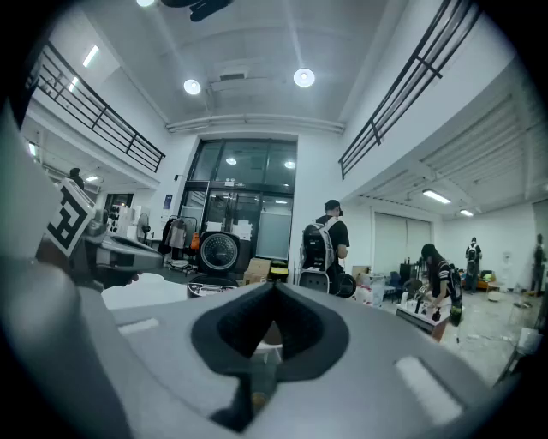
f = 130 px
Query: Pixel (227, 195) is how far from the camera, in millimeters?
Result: Estimated at 3590 mm.
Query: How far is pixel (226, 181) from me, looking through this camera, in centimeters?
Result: Roughly 358 cm.
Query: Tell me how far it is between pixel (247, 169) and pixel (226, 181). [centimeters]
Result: Roughly 74 cm in a straight line.
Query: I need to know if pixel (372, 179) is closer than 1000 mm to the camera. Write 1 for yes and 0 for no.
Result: 0
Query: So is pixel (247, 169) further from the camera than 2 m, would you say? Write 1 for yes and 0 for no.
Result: 1
